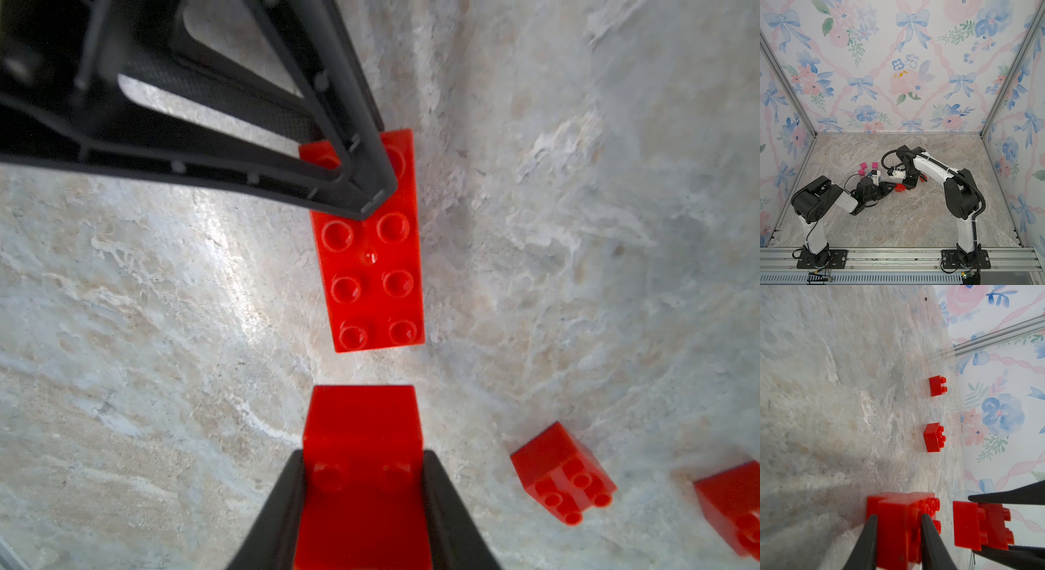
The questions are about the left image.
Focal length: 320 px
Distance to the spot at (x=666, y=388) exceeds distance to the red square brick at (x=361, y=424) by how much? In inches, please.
3.0
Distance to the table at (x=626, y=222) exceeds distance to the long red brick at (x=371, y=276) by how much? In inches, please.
1.4
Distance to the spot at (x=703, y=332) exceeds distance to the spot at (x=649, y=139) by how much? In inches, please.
1.1
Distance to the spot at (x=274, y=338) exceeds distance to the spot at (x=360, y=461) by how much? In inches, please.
2.8
